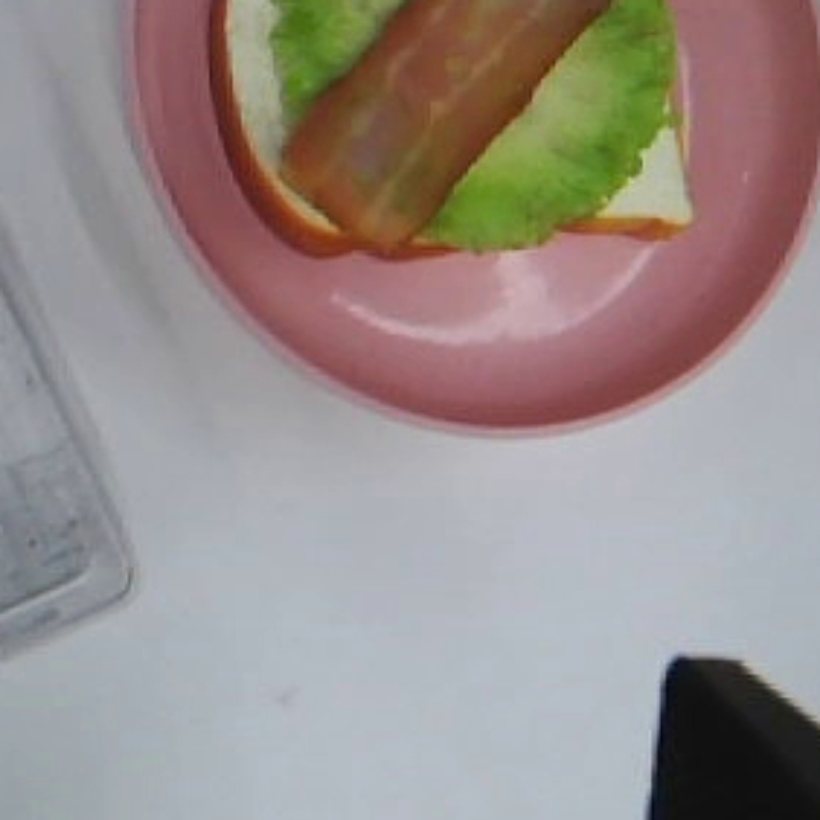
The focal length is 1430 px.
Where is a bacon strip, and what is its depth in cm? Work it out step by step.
Location: (379, 152)
Endpoints: (407, 1), (526, 100)
Span in pixels = √((526 − 407)² + (100 − 1)²) = 155 px
Real span ≈ 4.3 cm
Distance = focal length × real span / span in pixels = 1430 × 4.3 / 155 = 39.7 cm
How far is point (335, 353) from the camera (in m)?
0.406
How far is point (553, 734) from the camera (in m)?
0.421
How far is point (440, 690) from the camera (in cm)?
41.5
